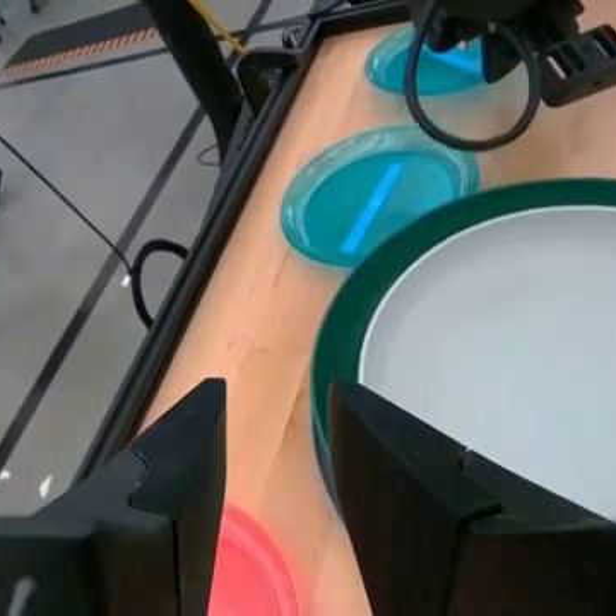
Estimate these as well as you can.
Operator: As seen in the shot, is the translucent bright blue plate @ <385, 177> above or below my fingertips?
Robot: above
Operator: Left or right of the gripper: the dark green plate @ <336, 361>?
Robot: right
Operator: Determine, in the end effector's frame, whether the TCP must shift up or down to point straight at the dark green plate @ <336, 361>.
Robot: down
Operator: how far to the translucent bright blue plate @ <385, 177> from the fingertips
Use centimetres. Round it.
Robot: 40 cm
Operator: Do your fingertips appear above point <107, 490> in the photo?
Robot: yes
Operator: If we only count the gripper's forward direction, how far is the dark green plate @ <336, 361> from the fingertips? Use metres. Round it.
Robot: 0.21 m
